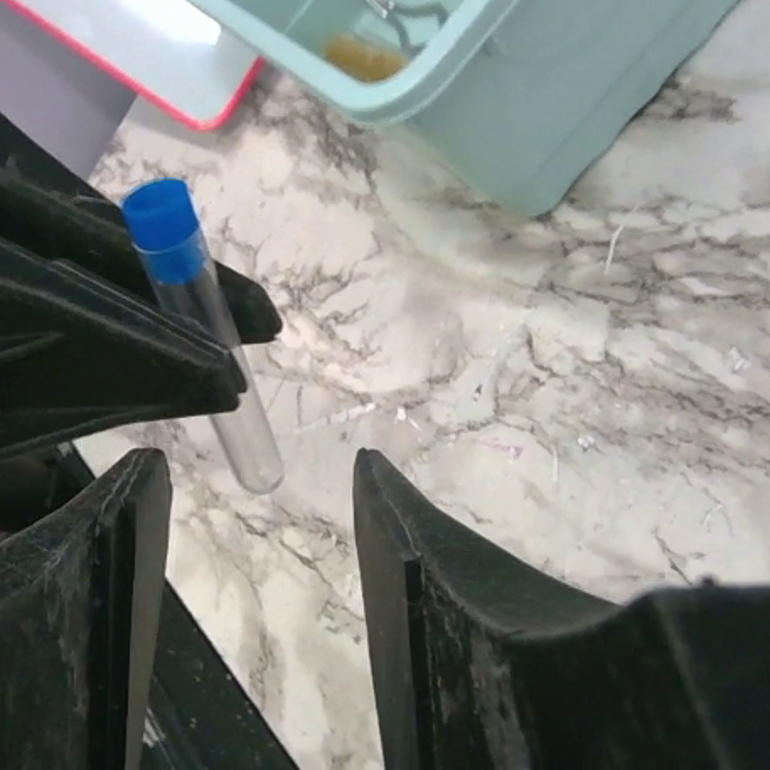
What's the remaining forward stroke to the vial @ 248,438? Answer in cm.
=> 1.6
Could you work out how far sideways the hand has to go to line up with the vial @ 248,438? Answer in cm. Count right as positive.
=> -0.3
